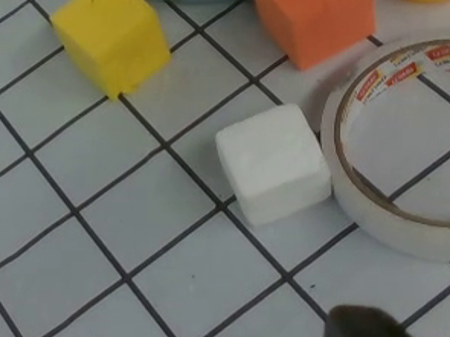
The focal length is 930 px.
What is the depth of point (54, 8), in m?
0.460
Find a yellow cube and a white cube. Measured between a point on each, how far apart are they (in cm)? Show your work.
Yellow cube: at (110, 32), depth ≈ 39.1 cm
White cube: at (273, 162), depth ≈ 34.3 cm
Difference in the image plane ≈ 8.0 cm
Depth difference = 39.1 - 34.3 = 4.8 cm
Straight-line distance = √(difference in the image plane² + depth difference²) = √(8.0² + 4.8²) = 9.3 cm
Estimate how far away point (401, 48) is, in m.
0.366
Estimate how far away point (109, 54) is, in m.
0.391
